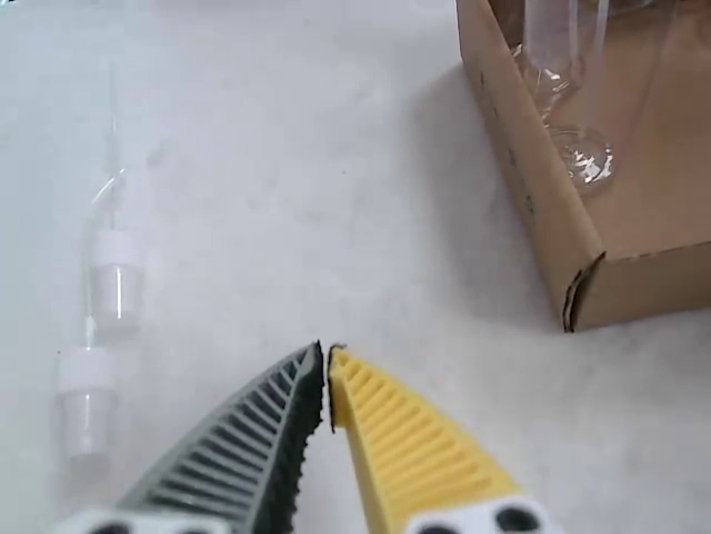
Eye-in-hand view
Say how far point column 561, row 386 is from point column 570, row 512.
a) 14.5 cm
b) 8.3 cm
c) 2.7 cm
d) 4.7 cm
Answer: d
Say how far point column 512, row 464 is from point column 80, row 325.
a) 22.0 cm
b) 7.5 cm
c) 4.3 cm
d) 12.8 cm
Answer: a
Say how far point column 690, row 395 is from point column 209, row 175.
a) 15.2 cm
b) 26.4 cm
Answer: b
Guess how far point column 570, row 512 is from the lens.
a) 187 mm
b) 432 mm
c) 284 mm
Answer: a
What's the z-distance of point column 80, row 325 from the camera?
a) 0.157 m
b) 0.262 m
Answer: b
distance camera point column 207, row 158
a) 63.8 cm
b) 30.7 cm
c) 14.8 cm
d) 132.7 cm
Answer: b
